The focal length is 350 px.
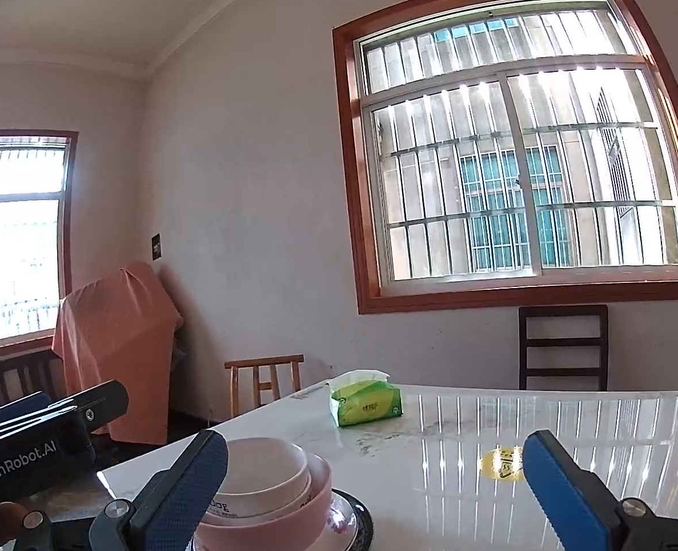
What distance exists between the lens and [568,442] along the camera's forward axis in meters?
0.406

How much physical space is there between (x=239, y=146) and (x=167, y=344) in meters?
1.340

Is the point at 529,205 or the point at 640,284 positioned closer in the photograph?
the point at 640,284

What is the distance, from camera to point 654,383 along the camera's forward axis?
0.830 m

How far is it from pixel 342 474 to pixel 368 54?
1.996 metres

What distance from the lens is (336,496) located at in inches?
13.06

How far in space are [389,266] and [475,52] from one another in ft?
3.881

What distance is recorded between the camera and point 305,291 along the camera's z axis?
1718 mm

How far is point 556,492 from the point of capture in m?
0.070

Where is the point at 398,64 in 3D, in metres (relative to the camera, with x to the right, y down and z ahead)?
(0.281, -1.139, 1.617)

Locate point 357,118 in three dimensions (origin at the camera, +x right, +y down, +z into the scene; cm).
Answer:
(7.6, -77.7, 161.6)

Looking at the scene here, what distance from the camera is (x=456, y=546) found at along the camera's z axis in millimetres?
257

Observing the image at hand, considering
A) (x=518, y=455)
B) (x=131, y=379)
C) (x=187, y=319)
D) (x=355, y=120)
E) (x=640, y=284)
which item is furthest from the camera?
(x=187, y=319)

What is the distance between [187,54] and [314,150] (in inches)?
78.84

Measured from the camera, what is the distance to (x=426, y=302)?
137.0 cm

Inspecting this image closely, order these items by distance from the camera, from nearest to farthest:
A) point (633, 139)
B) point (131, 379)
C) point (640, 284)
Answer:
point (640, 284)
point (633, 139)
point (131, 379)

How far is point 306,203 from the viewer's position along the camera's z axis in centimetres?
171.0

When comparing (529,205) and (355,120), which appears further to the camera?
(355,120)

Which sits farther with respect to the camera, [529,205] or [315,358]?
[315,358]

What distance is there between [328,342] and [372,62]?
60.25 inches

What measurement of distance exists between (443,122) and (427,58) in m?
0.401

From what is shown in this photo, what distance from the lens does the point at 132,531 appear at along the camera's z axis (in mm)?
54

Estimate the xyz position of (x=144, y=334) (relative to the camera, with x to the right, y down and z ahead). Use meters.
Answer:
(-1.269, 0.329, 2.017)
